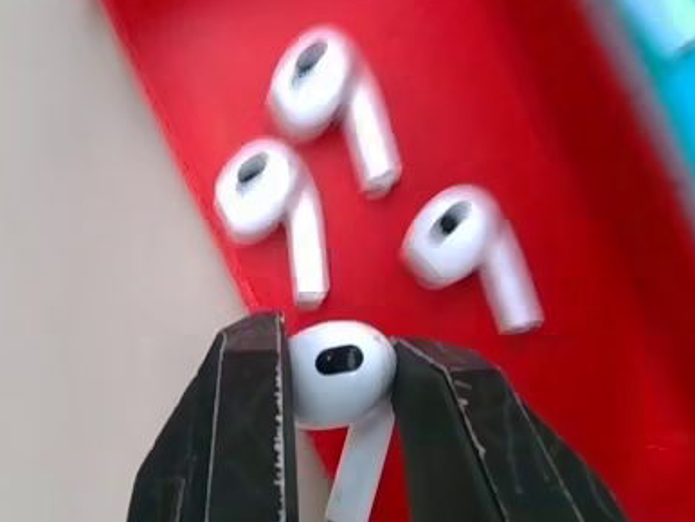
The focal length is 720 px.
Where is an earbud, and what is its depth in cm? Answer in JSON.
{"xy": [321, 81], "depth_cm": 12.7}
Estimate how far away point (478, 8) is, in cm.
13.5
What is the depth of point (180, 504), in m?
0.063
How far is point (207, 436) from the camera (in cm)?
7.1
